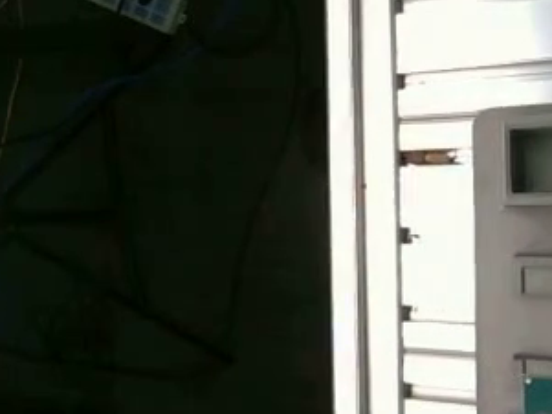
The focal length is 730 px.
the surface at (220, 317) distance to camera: 122 cm
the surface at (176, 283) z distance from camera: 124 cm
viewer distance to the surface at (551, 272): 32 cm
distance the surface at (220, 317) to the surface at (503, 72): 94 cm
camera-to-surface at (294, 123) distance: 119 cm
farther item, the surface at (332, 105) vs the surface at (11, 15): the surface at (11, 15)
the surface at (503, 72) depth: 34 cm
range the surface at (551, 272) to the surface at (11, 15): 127 cm
